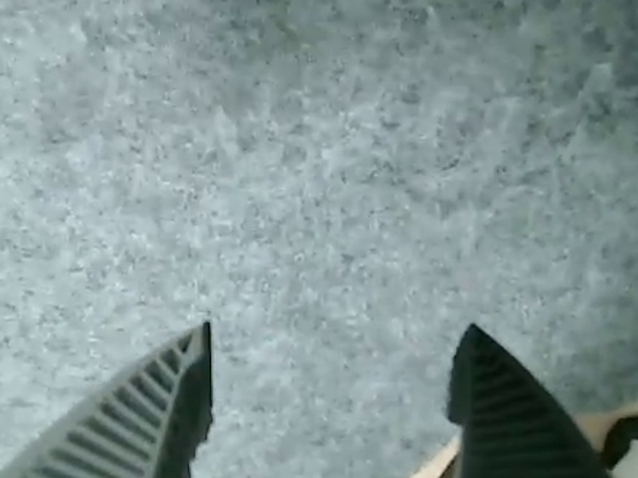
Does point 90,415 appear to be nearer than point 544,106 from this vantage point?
Yes

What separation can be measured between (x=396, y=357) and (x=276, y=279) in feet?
0.176

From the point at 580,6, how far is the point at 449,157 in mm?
50

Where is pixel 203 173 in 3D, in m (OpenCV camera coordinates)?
(-0.032, -0.018, 0.184)

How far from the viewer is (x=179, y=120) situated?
17.6cm

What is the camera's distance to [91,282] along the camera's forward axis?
0.630 feet

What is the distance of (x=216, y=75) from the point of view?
171 millimetres

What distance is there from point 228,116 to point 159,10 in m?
0.033

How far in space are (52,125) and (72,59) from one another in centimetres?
1.8

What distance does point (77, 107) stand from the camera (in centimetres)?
16.7

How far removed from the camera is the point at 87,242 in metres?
0.186

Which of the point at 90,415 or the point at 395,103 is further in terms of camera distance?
the point at 395,103

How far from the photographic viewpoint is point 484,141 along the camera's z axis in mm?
196

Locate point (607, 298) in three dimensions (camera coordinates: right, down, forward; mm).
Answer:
(96, 20, 235)

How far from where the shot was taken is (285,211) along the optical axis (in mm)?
196

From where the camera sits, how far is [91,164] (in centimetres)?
17.6

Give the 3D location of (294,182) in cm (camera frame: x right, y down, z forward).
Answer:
(-0.7, -1.6, 19.2)

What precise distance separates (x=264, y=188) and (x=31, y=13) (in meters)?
0.076

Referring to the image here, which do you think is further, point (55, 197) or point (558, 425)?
point (55, 197)

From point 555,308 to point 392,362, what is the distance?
5.7cm

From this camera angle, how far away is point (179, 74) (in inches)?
6.66
